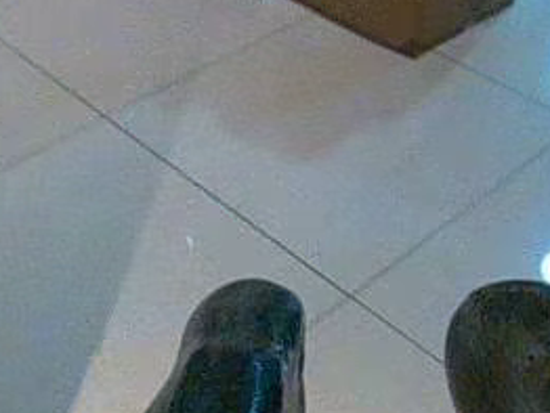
- Please estimate how far the point at (36, 149) lies from the point at (292, 359). Use cm. Number only.
= 113.1
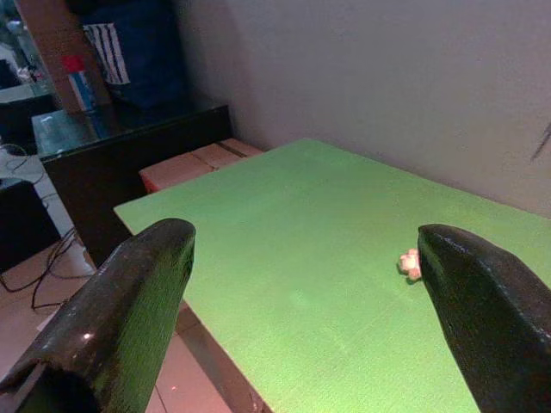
- Please estimate how far the point at (446, 198) lies from the point at (409, 357). Use cm. Number only.
= 30.0
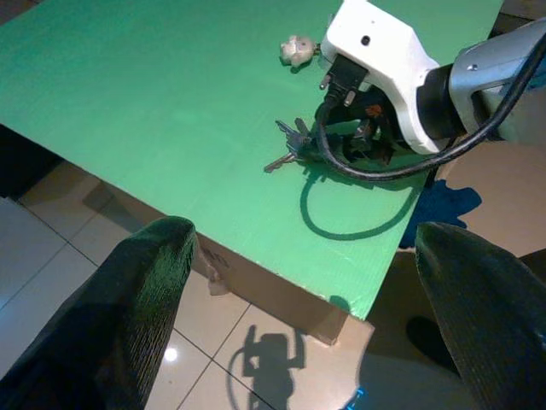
- Please estimate how far the point at (458, 322) lies from the point at (364, 108). Use cm. Number only.
= 16.2
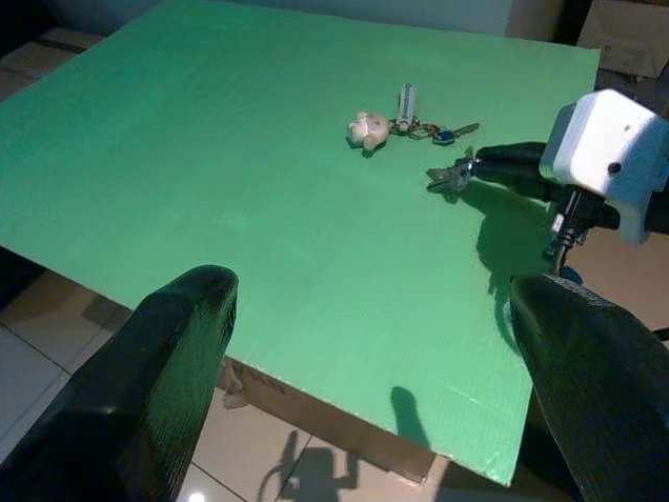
- Please estimate how far the point at (318, 375) lies from the point at (568, 298). Use cm. Number only.
= 19.7
